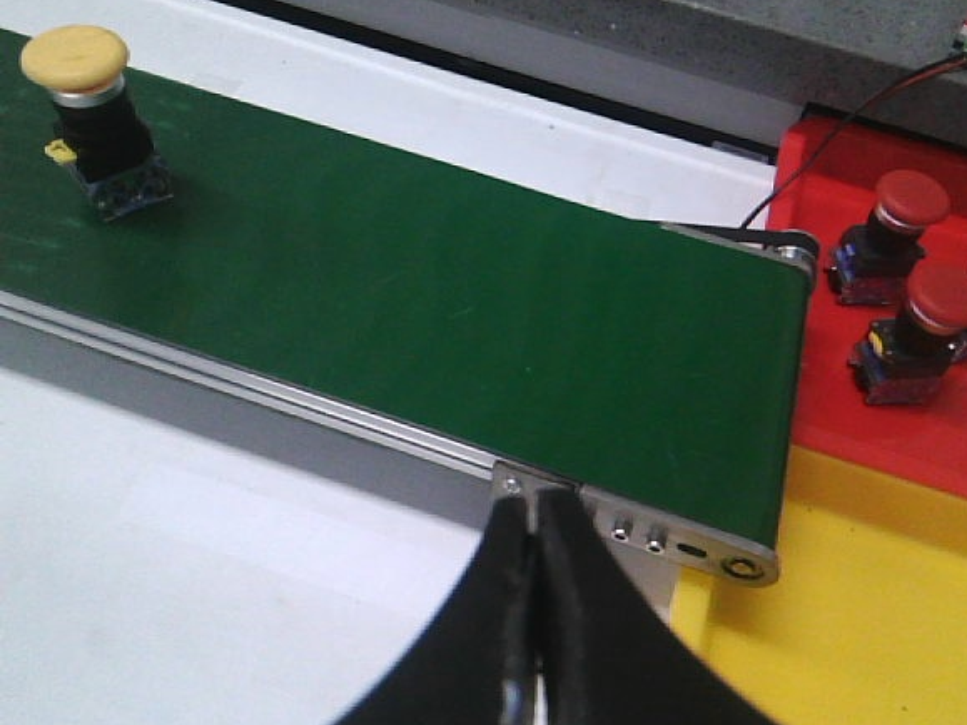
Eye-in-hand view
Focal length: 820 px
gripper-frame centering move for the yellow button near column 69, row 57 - 17.8 cm left, 5.9 cm up
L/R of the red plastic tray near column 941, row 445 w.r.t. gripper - right
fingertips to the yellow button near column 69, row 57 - 29.7 cm
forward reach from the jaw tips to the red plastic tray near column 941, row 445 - 28.3 cm
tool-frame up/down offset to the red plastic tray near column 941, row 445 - 13.2 cm down
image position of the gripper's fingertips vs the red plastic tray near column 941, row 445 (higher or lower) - lower
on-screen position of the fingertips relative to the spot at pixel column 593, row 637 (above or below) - above
